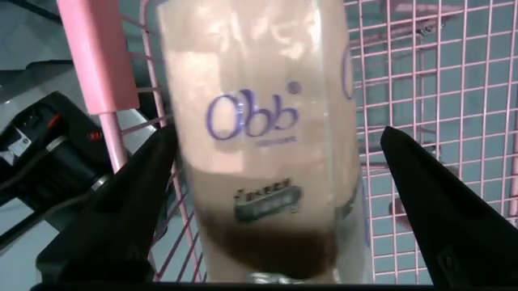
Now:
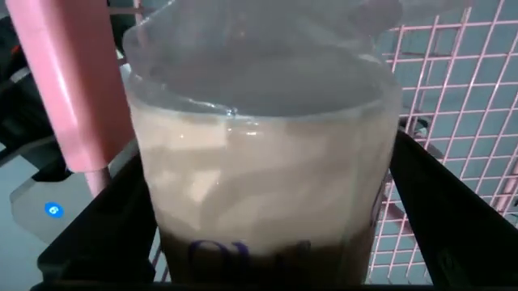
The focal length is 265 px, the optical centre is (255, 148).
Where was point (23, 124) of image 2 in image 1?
[53, 189]
